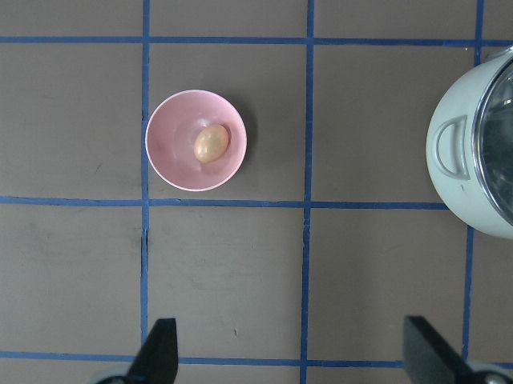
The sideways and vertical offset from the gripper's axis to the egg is 78 millimeters left and 89 millimeters up.
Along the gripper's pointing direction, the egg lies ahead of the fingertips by 362 millimeters.
